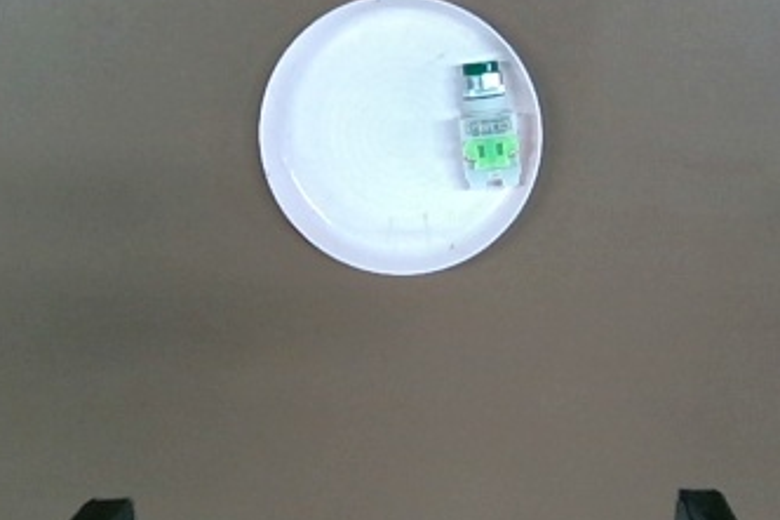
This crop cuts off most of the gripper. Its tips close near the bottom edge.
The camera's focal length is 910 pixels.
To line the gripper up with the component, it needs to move 1.7 centimetres right.
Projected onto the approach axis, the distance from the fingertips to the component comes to 42.5 centimetres.
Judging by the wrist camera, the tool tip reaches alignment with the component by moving up.
